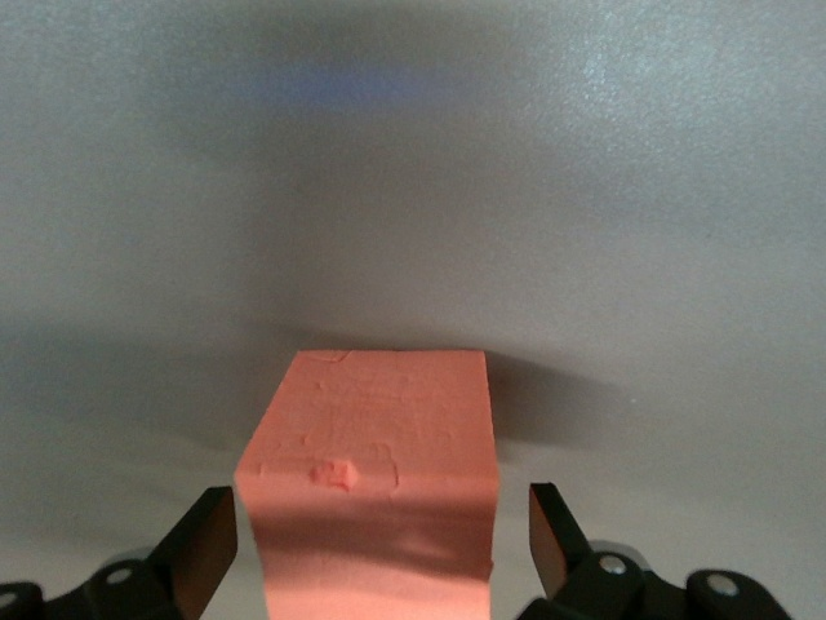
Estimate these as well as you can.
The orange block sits 5 centimeters from the gripper's fingertips.
